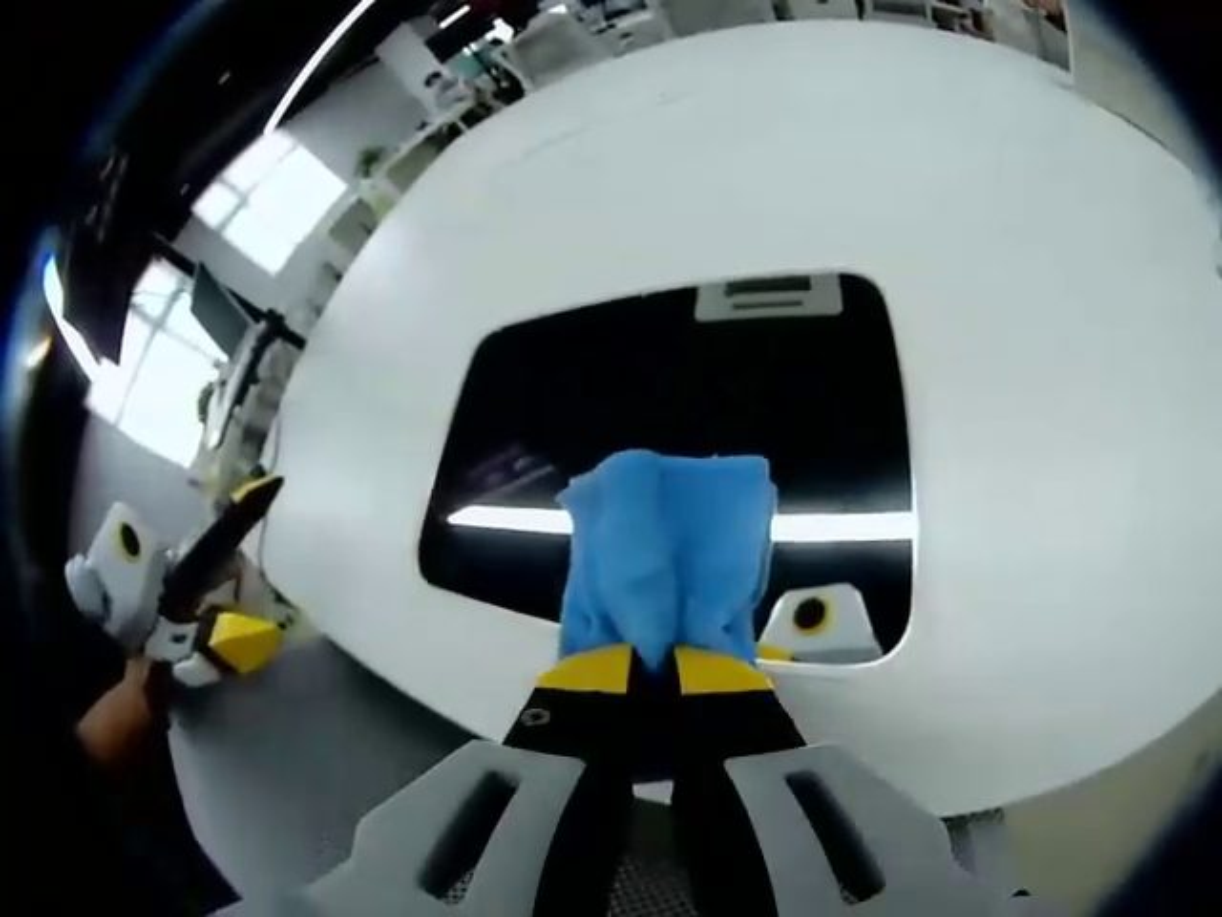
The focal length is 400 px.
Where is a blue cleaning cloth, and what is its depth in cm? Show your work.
Location: (669, 553)
Edge pixels: (572, 555), (767, 565)
Size in the image = sqrt((767 - 572)**2 + (565 - 555)**2) = 195 px
Real size ~ 5.9 cm
Distance from the camera = focal length * real size / size in the image = 400 * 5.9 / 195 = 12.1 cm
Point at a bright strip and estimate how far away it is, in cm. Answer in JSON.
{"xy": [791, 526], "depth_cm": 12.6}
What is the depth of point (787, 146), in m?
0.21
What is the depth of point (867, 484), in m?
0.12
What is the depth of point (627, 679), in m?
0.09
